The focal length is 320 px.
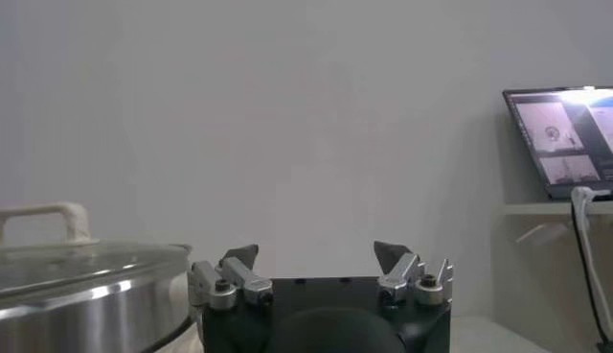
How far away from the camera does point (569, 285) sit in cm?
66.9

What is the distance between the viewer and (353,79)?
68.9cm

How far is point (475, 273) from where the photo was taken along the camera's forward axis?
67.9 cm

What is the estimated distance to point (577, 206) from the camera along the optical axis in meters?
0.481

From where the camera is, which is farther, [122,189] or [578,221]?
[122,189]

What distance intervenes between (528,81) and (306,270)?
0.655 meters

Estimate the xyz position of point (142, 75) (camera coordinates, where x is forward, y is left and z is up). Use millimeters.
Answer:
(649, 345, 215)

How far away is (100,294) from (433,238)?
612mm

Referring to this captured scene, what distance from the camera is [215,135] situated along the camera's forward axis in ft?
2.148

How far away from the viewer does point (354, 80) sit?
0.689 metres

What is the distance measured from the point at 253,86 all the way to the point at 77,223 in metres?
0.439

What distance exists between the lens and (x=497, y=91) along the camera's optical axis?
71.2cm

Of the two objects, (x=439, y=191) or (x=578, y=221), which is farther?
(x=439, y=191)

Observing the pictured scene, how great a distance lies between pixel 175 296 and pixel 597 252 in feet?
1.969

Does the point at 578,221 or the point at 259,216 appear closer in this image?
the point at 578,221

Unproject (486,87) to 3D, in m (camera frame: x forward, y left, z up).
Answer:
(0.710, -0.396, 0.208)

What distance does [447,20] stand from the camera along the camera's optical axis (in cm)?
71.6

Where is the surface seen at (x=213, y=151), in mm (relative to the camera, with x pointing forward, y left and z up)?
(653, 199, 60)

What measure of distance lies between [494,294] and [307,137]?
1.719 ft

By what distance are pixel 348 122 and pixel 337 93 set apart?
66 mm

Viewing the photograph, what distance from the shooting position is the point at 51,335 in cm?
21.3
